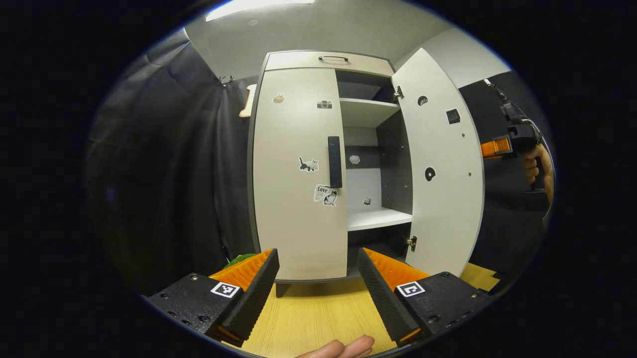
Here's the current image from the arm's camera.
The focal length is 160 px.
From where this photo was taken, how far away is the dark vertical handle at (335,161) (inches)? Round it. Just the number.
15
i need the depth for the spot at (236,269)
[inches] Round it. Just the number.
4
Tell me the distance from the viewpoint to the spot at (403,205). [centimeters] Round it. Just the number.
54
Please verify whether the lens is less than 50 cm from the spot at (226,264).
No.
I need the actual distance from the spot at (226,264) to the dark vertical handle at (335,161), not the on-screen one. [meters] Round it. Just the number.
0.97
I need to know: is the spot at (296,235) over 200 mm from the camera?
Yes.
